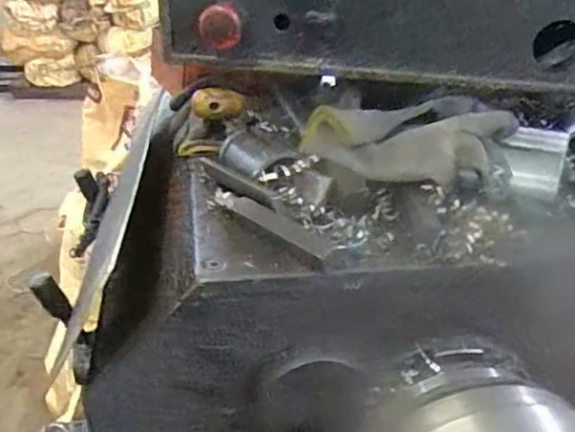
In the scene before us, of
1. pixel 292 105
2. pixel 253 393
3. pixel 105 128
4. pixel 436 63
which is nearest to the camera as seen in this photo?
pixel 253 393

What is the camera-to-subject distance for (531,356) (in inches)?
20.27

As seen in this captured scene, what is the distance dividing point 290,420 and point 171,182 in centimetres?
25.8

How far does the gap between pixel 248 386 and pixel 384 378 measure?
11.1 centimetres

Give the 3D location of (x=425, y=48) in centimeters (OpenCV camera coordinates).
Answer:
(12.6, -15.3, 54.3)

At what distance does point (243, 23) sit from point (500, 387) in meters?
0.38

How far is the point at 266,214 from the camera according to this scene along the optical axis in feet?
1.54

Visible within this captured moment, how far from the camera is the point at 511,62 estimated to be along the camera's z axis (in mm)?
539

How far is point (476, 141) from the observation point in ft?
1.64

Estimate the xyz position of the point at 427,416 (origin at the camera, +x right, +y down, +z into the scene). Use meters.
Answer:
(0.099, 0.142, 0.421)

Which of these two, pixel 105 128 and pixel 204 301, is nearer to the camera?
pixel 204 301

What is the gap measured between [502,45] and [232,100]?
0.26 meters

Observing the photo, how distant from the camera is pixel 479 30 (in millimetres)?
529

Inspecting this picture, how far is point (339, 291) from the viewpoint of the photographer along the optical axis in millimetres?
453

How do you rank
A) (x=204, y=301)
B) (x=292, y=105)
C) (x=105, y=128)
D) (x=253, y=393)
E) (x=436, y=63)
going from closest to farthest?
(x=204, y=301) < (x=253, y=393) < (x=436, y=63) < (x=292, y=105) < (x=105, y=128)

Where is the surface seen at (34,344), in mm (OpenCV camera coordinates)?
(-821, 418, 1927)

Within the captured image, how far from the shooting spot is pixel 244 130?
1.907 feet

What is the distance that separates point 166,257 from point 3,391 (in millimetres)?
1579

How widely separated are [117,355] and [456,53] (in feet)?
1.29

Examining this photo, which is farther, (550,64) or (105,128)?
(105,128)

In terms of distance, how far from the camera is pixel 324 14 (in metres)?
0.54

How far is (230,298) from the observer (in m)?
0.44

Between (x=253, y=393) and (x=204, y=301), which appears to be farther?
(x=253, y=393)
